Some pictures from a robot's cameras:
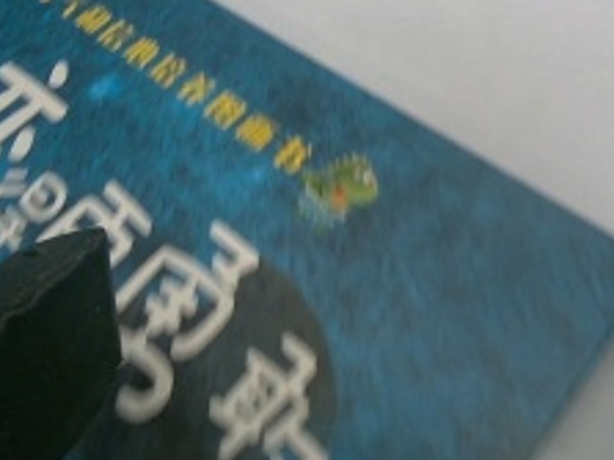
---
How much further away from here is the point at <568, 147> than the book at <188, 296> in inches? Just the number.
1.0

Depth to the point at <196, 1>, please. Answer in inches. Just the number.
6.2

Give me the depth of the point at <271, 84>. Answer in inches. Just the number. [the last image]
5.4

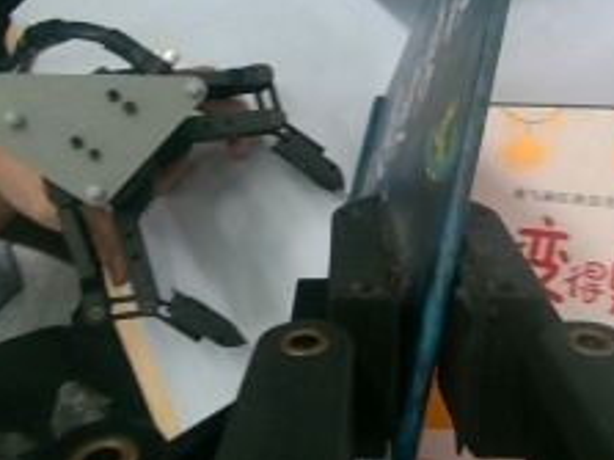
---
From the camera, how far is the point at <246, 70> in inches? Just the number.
11.4

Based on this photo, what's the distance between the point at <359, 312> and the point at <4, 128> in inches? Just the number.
7.1

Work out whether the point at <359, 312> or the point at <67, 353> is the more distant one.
point at <67, 353>

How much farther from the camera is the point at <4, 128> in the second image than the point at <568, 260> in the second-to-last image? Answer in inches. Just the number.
4.3

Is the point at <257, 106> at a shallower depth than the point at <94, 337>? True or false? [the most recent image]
True

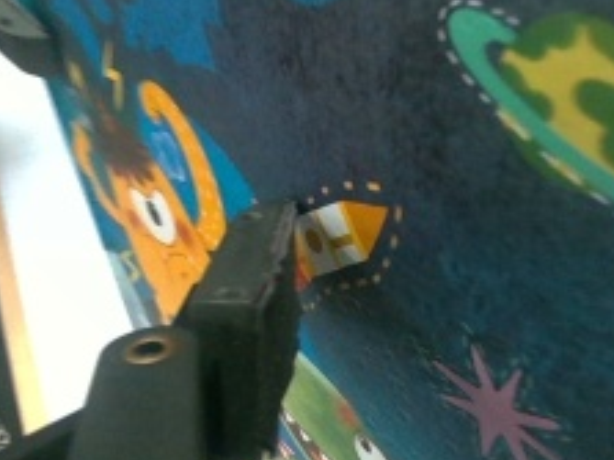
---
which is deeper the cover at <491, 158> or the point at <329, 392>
point at <329, 392>

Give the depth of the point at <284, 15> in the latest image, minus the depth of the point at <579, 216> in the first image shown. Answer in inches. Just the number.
-0.9

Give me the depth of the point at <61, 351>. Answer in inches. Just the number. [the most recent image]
13.2

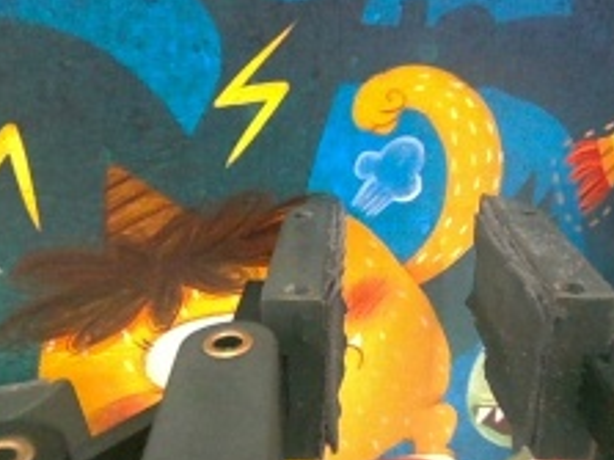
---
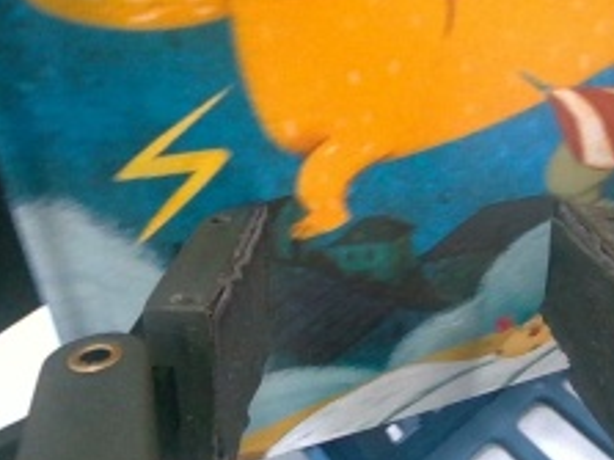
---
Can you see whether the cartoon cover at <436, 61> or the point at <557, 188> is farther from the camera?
point at <557, 188>

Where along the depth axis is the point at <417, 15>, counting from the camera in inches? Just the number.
3.9

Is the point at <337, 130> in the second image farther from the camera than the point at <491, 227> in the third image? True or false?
True

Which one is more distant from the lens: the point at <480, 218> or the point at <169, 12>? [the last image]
point at <480, 218>

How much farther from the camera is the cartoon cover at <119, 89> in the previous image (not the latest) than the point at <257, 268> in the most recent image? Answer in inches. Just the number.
0.8

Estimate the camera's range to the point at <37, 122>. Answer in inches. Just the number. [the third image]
17.7

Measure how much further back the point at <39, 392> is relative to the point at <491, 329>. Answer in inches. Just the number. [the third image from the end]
9.3

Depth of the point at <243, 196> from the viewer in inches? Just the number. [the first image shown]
4.6

